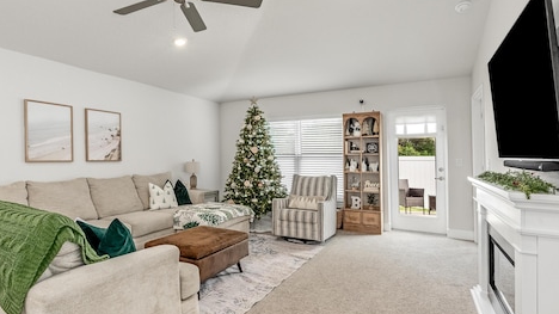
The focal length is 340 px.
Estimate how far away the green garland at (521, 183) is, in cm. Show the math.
Edges: (476, 177), (555, 191)
Physical span ≈ 41.2 cm
Span in pixels = sqrt((555 - 476)^2 + (191 - 177)^2) = 80 px
Depth = focal length * physical span / span in pixels = 340 * 41.2 / 80 = 175.1 cm
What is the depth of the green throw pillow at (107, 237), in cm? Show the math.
Edges: (76, 220), (136, 249)
Physical span ≈ 41.0 cm
Span in pixels = sqrt((136 - 76)^2 + (249 - 220)^2) = 67 px
Depth = focal length * physical span / span in pixels = 340 * 41.0 / 67 = 208.1 cm
